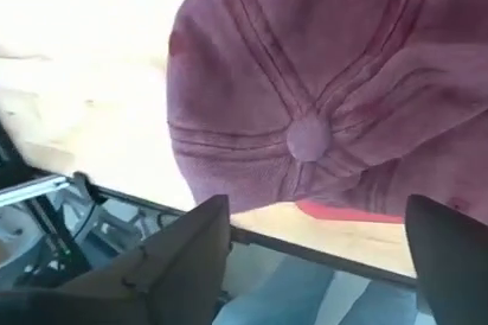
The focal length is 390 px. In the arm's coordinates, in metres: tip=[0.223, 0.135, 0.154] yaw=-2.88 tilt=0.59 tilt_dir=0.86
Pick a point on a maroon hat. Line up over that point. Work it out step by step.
Maroon hat: pixel (383, 72)
Where the gripper would land: (361, 148)
Error right in the image ≈ 0.000 m
Error up in the image ≈ 0.025 m
Image right, in the arm's axes = (cos(yaw), sin(yaw)) = (cos(-2.88), sin(-2.88)) = (-0.966, -0.259)
Image up, in the arm's axes = (-sin(yaw), cos(yaw)) = (0.259, -0.966)
Move = error right × image right + error up × image up = 0.000 × (-0.966, -0.259) + 0.025 × (0.259, -0.966) = (0.006, -0.024) m
Goal = tip + move = (0.223, 0.135) + (0.006, -0.024) = (0.229, 0.111) m
Distance to move = √(0.006² + (-0.024)²) = 0.025 m
Lined up to begin with (within 0.02 m)? 0.025 ≥ 0.02, so no
